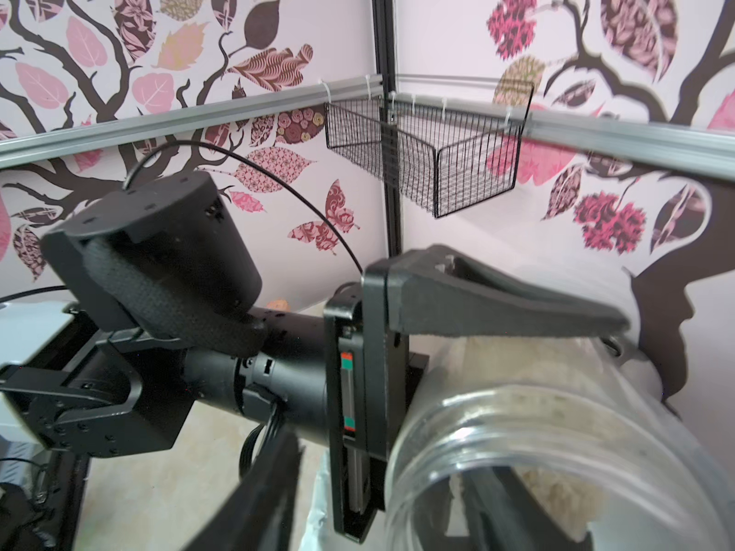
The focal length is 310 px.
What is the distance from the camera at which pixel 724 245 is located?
309mm

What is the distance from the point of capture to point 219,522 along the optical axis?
0.208ft

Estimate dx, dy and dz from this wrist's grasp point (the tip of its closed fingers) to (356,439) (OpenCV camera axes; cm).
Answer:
(-0.8, 1.1, 2.5)

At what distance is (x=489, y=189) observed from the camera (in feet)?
1.60

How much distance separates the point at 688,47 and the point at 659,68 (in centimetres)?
2.4

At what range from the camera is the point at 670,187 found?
0.33 metres

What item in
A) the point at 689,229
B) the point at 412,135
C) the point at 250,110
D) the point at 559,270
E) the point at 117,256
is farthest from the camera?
the point at 412,135

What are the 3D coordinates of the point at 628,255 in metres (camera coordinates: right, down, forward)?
(0.342, -0.025, 0.390)

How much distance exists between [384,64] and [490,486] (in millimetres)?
722

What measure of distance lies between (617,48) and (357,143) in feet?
1.52

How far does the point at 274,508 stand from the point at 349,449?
0.185 ft

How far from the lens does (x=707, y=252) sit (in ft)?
1.06

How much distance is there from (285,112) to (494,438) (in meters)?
0.67

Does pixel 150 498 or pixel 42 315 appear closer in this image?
pixel 42 315

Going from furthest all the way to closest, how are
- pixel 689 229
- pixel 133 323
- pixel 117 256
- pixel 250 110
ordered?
1. pixel 250 110
2. pixel 689 229
3. pixel 133 323
4. pixel 117 256

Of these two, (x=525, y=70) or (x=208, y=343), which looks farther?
(x=525, y=70)

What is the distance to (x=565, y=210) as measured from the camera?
44.1 cm

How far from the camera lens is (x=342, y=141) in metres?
0.67

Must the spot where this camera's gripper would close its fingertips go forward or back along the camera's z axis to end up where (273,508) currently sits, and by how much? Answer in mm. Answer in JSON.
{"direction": "back", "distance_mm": 19}

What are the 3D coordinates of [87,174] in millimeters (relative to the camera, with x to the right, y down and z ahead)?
(-468, -158, 530)

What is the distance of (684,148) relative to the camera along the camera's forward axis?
297 millimetres

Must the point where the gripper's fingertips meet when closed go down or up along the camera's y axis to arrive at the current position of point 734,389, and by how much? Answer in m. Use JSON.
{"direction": "down", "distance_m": 0.075}

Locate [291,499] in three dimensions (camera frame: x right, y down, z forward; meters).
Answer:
(-0.021, 0.059, 0.090)

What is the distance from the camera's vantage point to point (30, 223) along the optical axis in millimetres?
528

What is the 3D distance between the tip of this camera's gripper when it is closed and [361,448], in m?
0.03

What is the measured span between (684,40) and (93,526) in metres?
0.91
